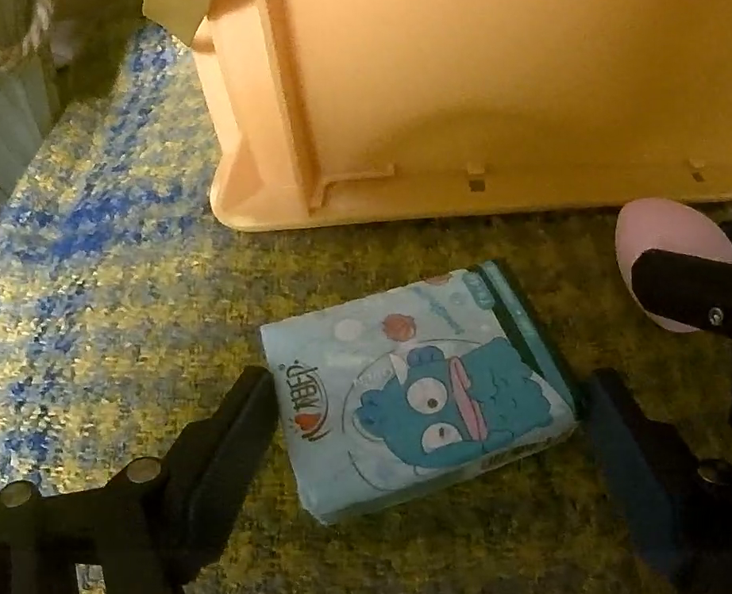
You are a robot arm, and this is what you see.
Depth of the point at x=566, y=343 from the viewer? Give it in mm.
The depth is 142 mm.
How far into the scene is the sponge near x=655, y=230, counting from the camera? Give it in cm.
It's 13.2 cm away.
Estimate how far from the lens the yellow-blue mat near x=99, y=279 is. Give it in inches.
Estimated at 6.9 in.
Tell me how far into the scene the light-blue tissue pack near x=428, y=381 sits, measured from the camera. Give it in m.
Depth: 0.112 m.
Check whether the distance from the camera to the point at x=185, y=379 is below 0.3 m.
Yes.
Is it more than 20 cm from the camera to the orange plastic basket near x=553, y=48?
No.
